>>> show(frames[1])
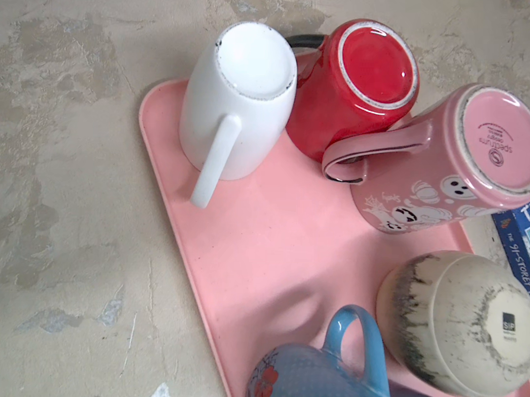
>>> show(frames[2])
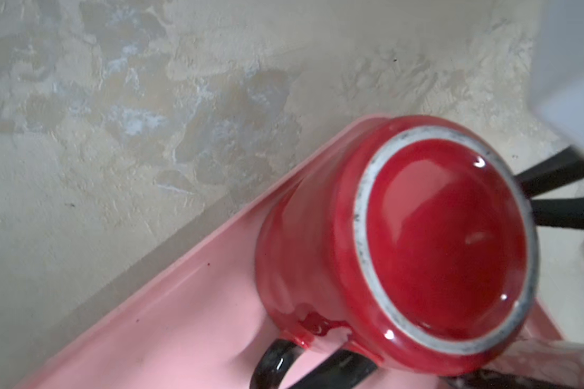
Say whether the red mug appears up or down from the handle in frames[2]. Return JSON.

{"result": "up"}

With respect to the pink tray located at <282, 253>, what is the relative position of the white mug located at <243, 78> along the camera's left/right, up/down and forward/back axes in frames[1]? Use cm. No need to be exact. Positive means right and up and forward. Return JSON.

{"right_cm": -3, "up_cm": 11, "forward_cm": -9}

